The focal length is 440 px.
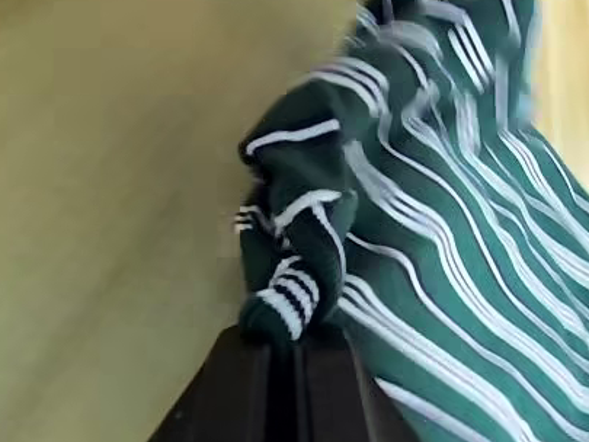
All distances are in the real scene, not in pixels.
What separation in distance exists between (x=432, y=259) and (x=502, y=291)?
4.4cm

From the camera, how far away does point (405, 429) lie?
0.062m

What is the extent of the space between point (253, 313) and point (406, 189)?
75 mm

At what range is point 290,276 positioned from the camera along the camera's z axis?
0.287 feet

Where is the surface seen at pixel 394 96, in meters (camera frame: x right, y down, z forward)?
(0.032, -0.039, 0.149)

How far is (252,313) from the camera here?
0.272 feet

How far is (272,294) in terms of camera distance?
3.27 inches

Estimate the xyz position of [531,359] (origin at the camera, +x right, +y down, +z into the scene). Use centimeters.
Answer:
(8.3, 4.9, 15.2)

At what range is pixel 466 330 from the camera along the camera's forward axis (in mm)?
136

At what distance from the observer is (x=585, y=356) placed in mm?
180

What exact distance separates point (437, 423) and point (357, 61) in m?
0.112

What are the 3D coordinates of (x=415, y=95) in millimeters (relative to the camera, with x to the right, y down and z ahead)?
(42, -43, 162)

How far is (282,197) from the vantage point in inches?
3.81

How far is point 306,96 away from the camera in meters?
0.117

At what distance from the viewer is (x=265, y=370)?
0.237 feet

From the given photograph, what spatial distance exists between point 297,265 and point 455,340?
0.069 meters
